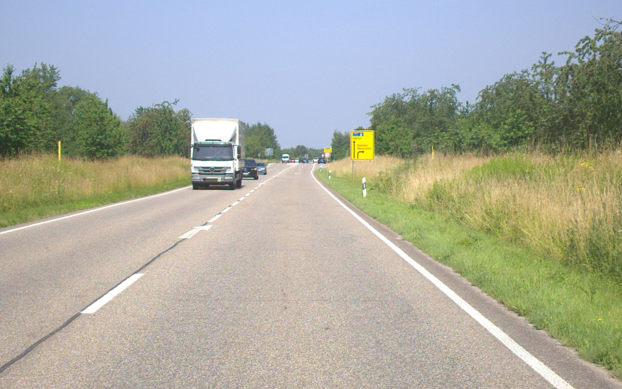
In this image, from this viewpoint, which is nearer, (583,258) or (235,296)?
(235,296)

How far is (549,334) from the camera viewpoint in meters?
10.8

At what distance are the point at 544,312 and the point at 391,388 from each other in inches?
167

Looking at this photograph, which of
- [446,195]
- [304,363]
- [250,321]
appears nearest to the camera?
[304,363]

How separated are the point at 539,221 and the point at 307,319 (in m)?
10.6

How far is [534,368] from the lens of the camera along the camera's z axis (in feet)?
29.6

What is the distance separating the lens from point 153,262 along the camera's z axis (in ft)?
57.4

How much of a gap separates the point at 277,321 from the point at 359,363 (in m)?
2.44

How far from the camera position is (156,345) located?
32.4ft

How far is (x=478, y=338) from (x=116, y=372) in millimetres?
3415

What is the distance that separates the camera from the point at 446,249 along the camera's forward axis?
19392 mm

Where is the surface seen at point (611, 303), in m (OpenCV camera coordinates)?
(3.21, 1.15, 12.79)

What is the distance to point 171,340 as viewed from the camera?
1030cm

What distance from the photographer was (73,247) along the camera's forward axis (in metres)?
20.2

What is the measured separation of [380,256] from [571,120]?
58071mm

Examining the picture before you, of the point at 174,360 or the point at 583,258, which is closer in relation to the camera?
the point at 174,360

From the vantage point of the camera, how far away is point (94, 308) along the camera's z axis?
1213 cm

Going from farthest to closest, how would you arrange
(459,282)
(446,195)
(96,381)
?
1. (446,195)
2. (459,282)
3. (96,381)

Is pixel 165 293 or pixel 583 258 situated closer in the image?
pixel 165 293

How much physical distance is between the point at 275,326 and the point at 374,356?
5.81ft

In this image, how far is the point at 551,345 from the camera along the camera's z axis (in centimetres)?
1014

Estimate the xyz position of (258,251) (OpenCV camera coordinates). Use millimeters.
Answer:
(-874, 938, 19892)

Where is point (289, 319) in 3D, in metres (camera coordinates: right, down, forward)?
(-0.20, 1.21, 11.61)
